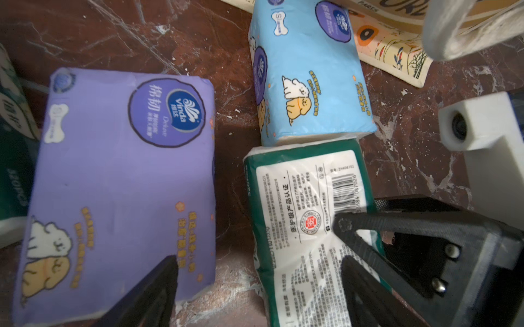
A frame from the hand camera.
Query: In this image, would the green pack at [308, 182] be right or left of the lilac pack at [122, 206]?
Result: right
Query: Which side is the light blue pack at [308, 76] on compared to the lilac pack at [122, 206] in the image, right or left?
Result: right
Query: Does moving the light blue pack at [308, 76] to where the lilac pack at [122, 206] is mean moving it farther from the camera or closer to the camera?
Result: closer
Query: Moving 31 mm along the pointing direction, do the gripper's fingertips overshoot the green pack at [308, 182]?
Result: No.
